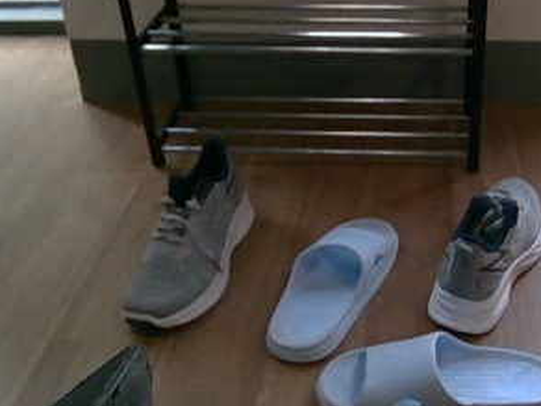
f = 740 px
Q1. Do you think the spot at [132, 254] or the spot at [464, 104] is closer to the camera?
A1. The spot at [132, 254]

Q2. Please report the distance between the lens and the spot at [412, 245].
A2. 97.1 centimeters

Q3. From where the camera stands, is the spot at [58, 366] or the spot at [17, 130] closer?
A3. The spot at [58, 366]

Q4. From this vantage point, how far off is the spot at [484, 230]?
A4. 83.3 centimeters

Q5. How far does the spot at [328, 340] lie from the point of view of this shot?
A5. 81.6 centimeters

